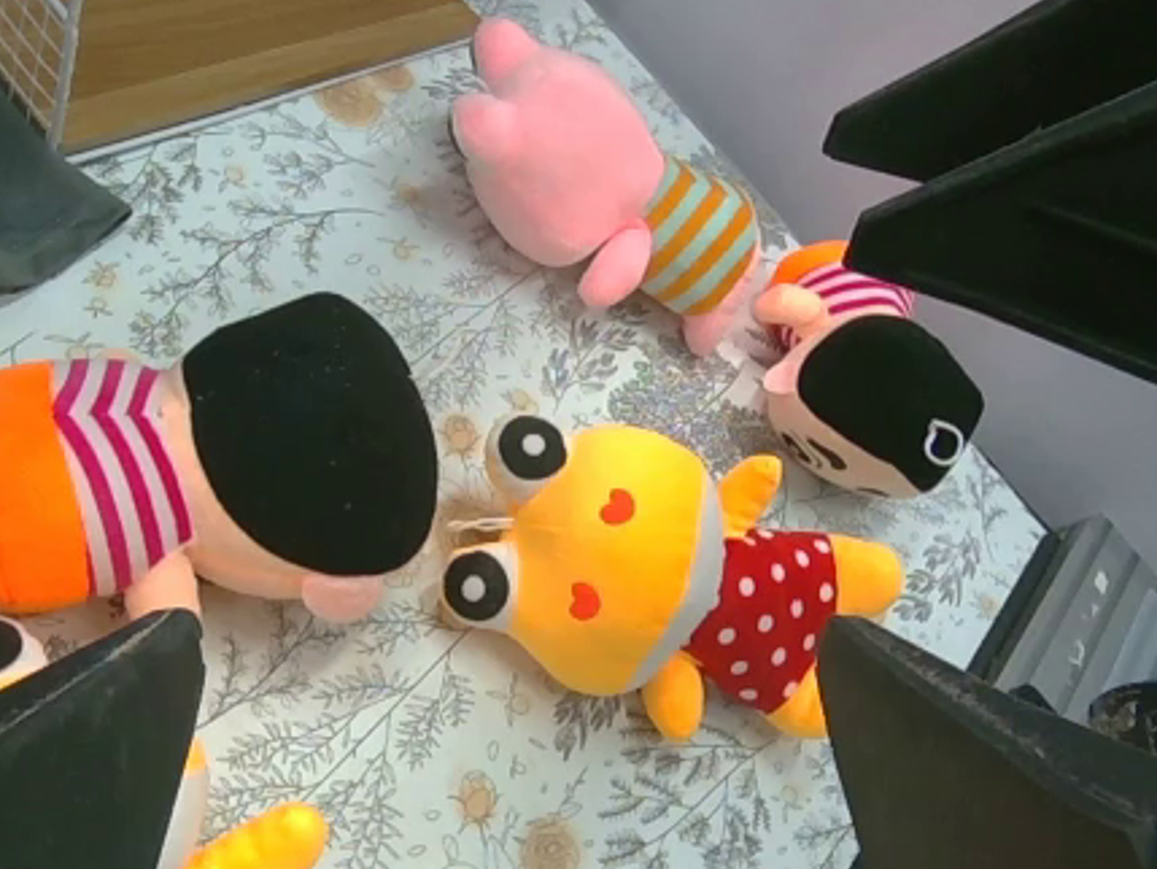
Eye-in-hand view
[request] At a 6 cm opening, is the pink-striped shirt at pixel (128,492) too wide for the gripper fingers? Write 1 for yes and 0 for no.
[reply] 0
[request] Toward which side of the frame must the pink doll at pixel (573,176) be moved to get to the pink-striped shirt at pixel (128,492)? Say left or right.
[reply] left
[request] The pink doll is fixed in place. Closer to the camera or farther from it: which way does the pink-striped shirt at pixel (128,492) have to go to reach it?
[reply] farther
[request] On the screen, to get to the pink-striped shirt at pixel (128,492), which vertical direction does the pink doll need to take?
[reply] down
